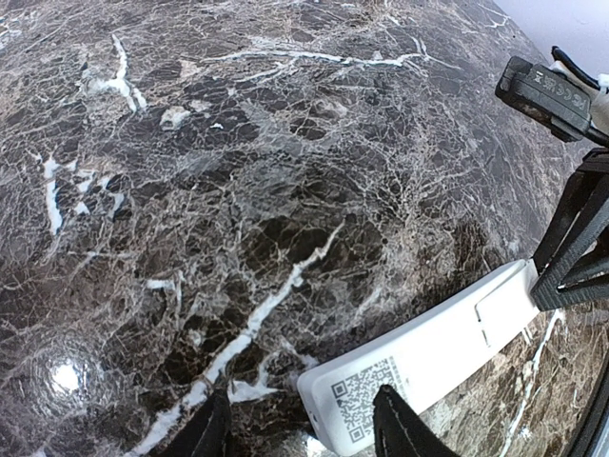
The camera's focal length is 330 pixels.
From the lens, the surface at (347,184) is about 16 centimeters away.
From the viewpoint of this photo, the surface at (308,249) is 15 centimeters away.
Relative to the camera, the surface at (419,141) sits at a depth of 19 centimeters.
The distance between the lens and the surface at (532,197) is 22 centimeters.
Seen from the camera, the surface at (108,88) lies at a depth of 14 centimeters.
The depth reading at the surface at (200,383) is 11 centimeters.
